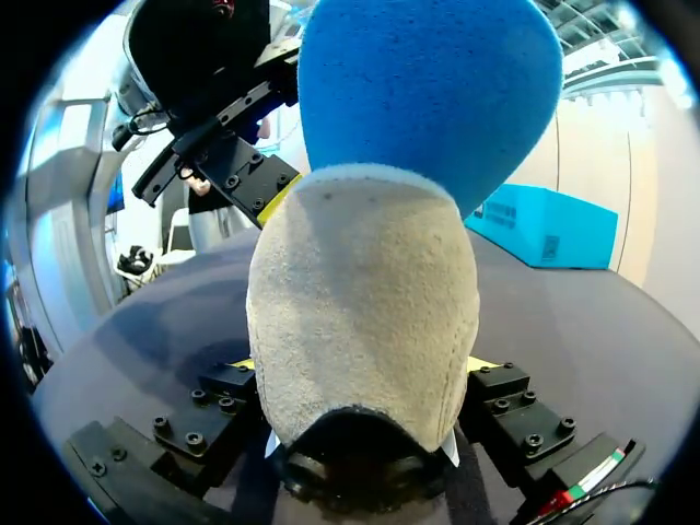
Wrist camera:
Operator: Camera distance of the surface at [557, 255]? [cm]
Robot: In camera coordinates, the surface at [557, 255] has a depth of 31.5 centimetres.
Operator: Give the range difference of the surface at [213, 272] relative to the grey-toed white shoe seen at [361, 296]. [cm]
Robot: Seen from the camera, the surface at [213, 272] lies further off than the grey-toed white shoe seen at [361, 296] by about 24.6 centimetres.
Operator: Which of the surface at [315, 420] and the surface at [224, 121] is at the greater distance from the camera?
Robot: Between the surface at [315, 420] and the surface at [224, 121], the object deeper in the scene is the surface at [224, 121].
